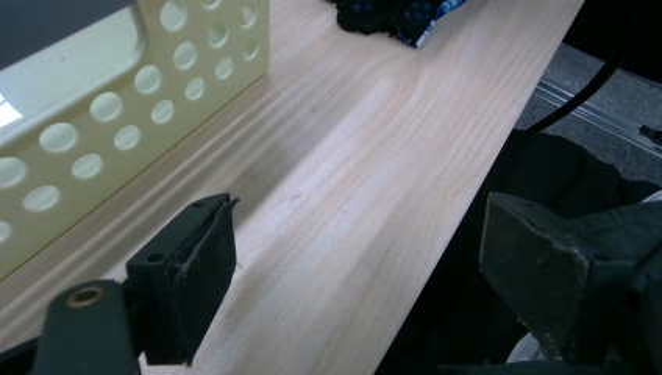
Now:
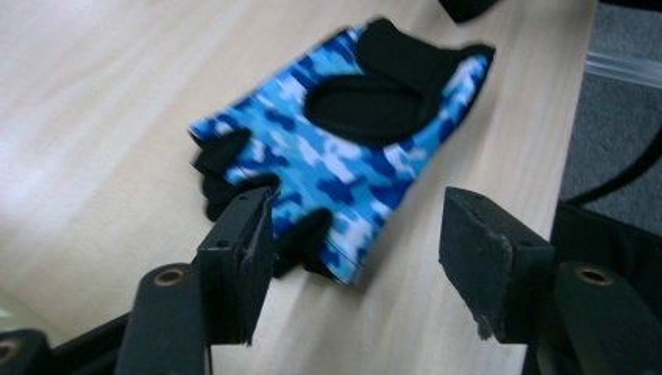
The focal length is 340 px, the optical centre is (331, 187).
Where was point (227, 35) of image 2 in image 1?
out of view
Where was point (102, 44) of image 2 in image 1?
out of view
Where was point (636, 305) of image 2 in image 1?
on the gripper
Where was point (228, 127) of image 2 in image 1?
out of view
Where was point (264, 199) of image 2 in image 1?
on the gripper
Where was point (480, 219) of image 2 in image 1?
on the gripper
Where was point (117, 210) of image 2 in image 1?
out of view
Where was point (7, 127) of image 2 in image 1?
out of view
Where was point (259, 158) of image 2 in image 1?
out of view
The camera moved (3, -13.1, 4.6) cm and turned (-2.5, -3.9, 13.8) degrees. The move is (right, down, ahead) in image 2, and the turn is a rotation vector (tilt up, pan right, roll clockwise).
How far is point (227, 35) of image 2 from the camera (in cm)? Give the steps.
Match in image 1: out of view, so can't triangulate
Depth ~ 20.0 cm
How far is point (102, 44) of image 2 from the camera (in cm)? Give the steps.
Match in image 1: out of view, so can't triangulate
Depth ~ 20.3 cm
